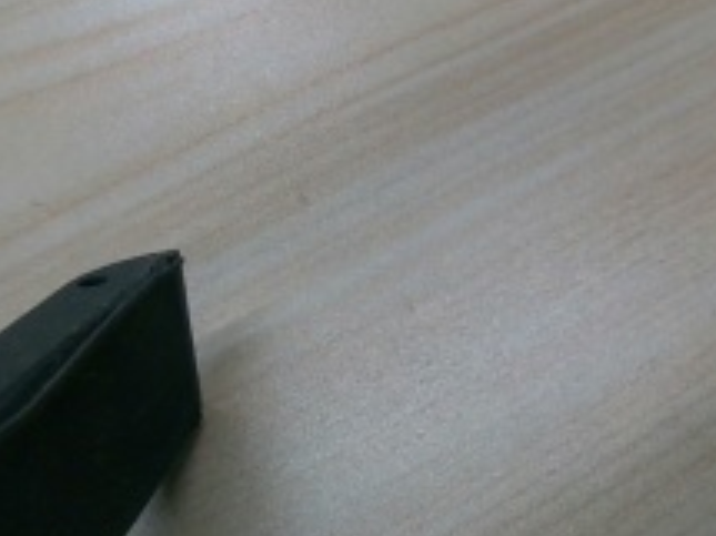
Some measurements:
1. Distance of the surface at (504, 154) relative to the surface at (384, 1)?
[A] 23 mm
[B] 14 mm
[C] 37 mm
[C]
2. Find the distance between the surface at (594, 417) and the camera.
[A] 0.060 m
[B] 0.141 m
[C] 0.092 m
[C]
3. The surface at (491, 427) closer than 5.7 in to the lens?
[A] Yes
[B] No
[A]
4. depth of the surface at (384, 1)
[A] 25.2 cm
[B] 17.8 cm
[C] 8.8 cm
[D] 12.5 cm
[D]
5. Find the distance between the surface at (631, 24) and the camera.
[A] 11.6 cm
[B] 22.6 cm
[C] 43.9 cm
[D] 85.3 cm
[A]
